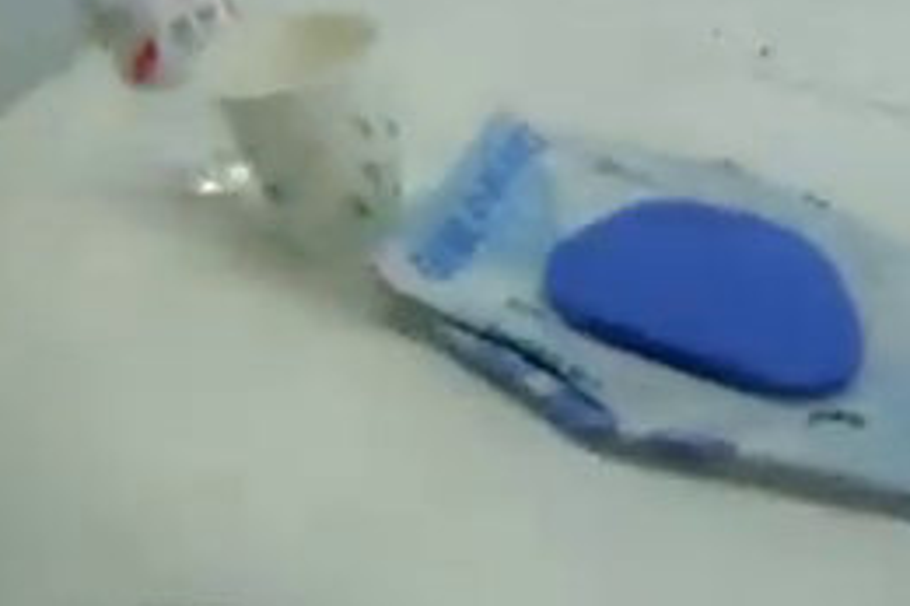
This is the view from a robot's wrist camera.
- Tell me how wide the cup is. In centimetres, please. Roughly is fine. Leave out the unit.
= 6
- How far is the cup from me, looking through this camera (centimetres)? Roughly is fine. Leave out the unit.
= 24
